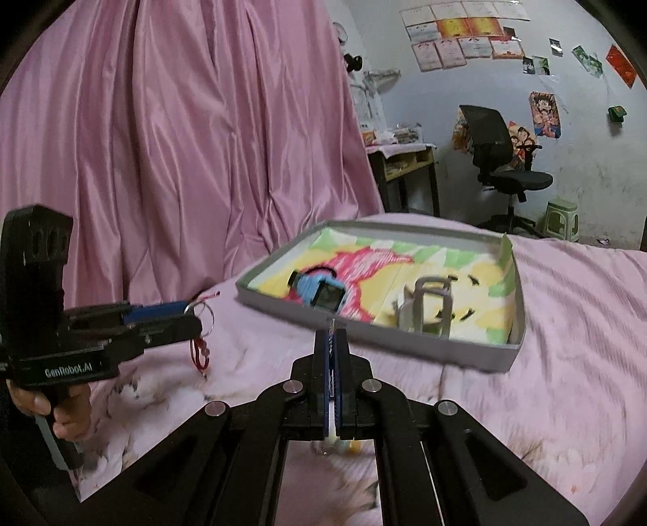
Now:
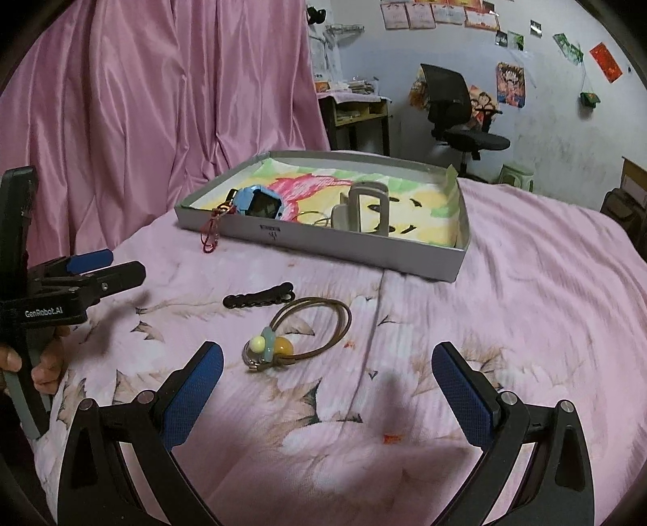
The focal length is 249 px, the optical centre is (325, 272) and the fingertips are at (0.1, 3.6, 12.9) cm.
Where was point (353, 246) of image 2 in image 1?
[417, 345]
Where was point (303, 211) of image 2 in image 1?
[365, 295]
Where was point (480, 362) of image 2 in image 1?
[521, 454]
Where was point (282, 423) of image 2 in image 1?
[346, 508]
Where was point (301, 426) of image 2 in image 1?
[361, 511]
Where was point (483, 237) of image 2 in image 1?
[536, 315]
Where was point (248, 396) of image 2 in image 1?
[317, 484]
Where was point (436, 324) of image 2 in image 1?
[488, 422]
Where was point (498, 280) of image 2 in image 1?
[548, 362]
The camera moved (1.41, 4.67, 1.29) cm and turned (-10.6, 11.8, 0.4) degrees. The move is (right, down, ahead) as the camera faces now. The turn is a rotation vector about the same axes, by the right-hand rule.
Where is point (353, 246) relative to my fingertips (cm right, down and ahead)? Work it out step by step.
Match in image 1: (417, 345)
Lens distortion: too large to triangulate
Estimated depth ≈ 21.6 cm
Right of the camera = (x - centre x) × depth / focal length = (353 - 325) × 21.6 / 249 = 2.4 cm
Down from the camera = (y - centre y) × depth / focal length = (246 - 272) × 21.6 / 249 = -2.3 cm
Offset = (right, down, depth) - fingertips = (2.4, -2.3, 21.6) - (0.1, 3.6, 12.9) = (2.3, -5.9, 8.7) cm
Would the fingertips close on that exact spot? no
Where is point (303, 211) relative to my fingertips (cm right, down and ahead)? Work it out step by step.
Match in image 1: (365, 295)
Lens distortion: small
Without the rotation = (365, 295) rotated by (10.6, -11.8, -0.4) degrees = (313, 249)
Disparity in y = 249 - 211 = 38 px
Pixels from centre = 249 - 272 = -23 px
Depth = (focal length × move down - pixels from centre × move ahead) / disparity = (249 × 4.67 - (-23) × 1.29) / 38 = (1162.83 - (-29.67)) / 38 = 1192.5 / 38 = 31.4 cm
Right of the camera ≈ -2.8 cm
Down from the camera ≈ -7.9 cm
Offset = (right, down, depth) - fingertips = (-2.8, -7.9, 31.4) - (0.1, 3.6, 12.9) = (-2.9, -11.5, 18.5) cm
Would the fingertips close on that exact spot? no
